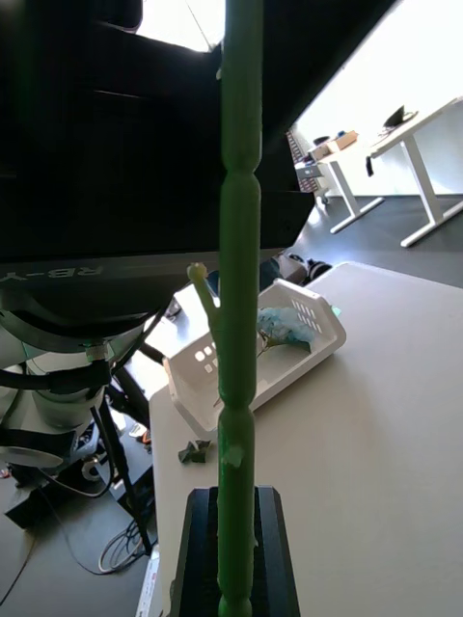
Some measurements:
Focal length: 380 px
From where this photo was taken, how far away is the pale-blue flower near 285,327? The pale-blue flower near 285,327 lies at roughly 34.3 inches from the camera.
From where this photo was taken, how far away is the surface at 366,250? The surface at 366,250 lies at roughly 116.5 inches from the camera.
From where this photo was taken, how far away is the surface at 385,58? The surface at 385,58 lies at roughly 102.9 inches from the camera.
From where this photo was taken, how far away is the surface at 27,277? The surface at 27,277 lies at roughly 3.7 inches from the camera.
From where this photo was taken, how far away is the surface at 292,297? The surface at 292,297 lies at roughly 35.5 inches from the camera.
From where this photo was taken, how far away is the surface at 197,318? The surface at 197,318 lies at roughly 157.7 inches from the camera.
